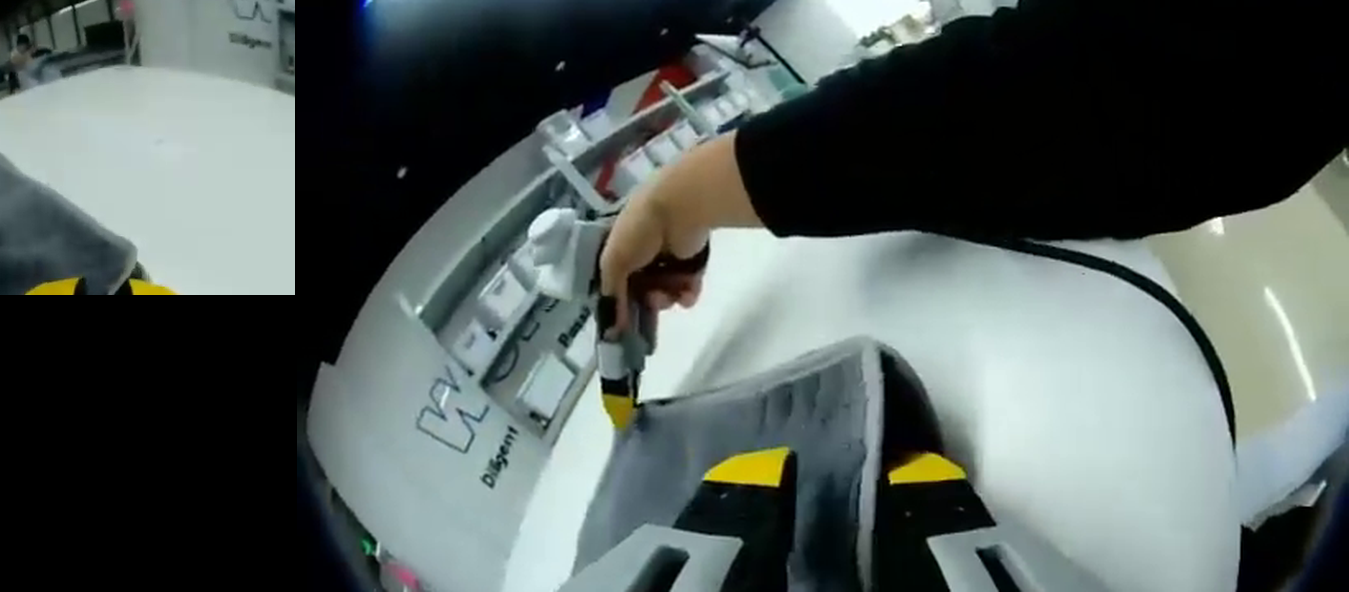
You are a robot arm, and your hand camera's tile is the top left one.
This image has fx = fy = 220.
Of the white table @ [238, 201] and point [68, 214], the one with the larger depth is the white table @ [238, 201].
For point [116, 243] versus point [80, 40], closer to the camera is point [116, 243].
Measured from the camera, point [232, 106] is 0.471m away.
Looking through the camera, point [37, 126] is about 0.405m away.
